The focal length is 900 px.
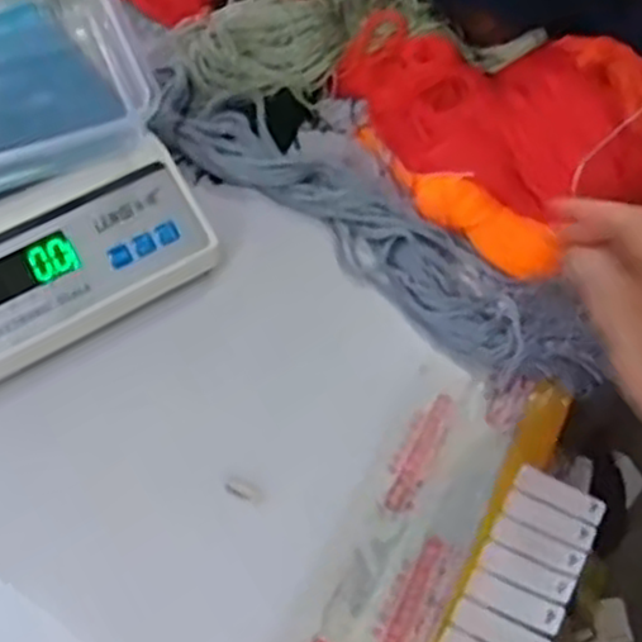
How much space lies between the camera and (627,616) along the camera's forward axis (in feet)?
3.466

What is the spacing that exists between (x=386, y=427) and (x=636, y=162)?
0.216 m

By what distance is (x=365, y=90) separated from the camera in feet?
2.020

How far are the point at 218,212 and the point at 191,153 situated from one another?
0.051 meters

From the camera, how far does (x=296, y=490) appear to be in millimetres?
530

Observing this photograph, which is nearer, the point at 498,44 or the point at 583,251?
the point at 583,251

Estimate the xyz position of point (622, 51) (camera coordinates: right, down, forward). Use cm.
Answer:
(18.3, -16.4, 54.0)

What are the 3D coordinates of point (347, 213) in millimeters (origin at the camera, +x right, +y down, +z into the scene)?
(18, -72, 601)

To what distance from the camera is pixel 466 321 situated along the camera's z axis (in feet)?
1.780

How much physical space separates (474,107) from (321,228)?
12.8 centimetres

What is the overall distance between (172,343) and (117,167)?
11.3 cm

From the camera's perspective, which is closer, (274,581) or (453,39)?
(274,581)

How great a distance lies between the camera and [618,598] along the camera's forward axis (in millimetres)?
1064

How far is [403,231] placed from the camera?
0.588 metres

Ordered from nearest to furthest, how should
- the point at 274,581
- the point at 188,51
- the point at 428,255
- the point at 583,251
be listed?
the point at 583,251 → the point at 274,581 → the point at 428,255 → the point at 188,51

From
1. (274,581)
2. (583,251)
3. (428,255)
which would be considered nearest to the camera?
(583,251)

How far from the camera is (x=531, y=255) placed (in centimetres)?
57.2

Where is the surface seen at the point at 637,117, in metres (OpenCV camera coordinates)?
(0.188, -0.121, 0.528)

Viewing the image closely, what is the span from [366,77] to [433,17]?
61mm

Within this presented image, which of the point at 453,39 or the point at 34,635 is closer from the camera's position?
the point at 34,635

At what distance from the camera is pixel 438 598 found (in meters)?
0.467

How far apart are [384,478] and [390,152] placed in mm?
232

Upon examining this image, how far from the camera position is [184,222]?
0.559 meters
